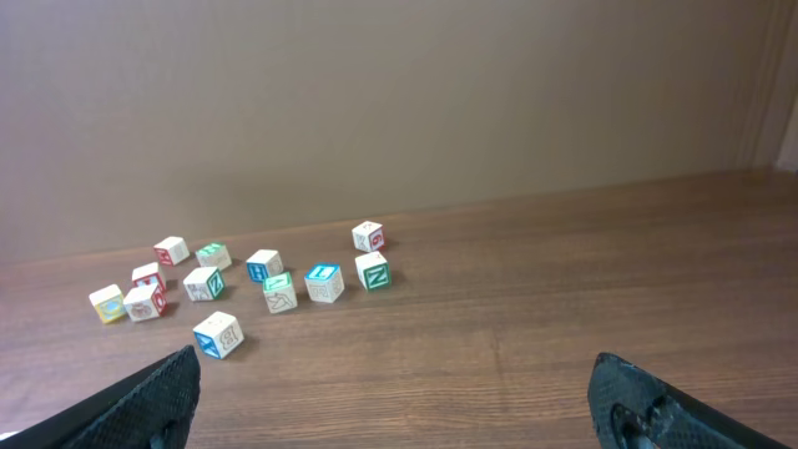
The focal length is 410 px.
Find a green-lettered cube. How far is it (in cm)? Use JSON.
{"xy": [372, 263], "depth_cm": 45.0}
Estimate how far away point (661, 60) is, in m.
0.540
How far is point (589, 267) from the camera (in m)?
0.433
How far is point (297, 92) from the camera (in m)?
0.563
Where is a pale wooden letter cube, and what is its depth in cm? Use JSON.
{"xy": [106, 298], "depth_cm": 46.9}
